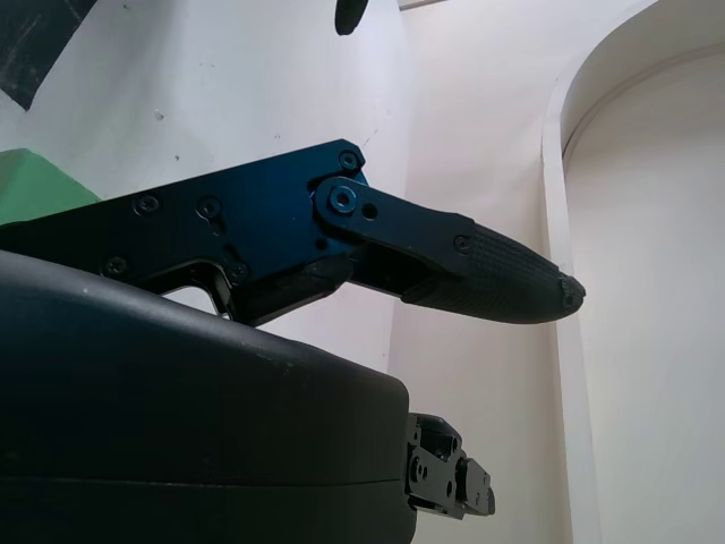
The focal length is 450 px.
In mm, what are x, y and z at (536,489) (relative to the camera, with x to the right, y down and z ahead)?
(213, 279, 572)

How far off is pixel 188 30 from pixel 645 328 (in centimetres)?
64.7

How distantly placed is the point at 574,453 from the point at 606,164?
504 mm

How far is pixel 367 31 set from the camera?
1.999 ft

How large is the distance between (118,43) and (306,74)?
231mm

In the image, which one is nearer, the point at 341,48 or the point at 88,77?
the point at 88,77

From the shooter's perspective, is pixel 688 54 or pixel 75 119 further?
pixel 688 54

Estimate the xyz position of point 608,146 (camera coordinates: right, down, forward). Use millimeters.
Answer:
(413, -221, 770)

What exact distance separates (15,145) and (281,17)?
0.292m

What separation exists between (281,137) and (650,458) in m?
0.579

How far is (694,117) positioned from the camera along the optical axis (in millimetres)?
730

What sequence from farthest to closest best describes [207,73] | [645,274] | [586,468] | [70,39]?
[645,274]
[586,468]
[207,73]
[70,39]

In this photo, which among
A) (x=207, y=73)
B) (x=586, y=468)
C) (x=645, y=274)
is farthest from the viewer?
(x=645, y=274)

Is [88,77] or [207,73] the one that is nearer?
[88,77]

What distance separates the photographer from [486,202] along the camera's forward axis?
0.786 m

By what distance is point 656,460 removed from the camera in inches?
21.65

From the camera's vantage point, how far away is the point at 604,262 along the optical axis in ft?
2.243

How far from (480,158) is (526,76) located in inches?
8.09

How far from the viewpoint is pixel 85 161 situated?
0.727 feet

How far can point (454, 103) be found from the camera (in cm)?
89.4

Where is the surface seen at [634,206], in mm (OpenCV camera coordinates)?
(419, -106, 704)

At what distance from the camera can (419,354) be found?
2.305ft

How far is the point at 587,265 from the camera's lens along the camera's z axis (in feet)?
2.269
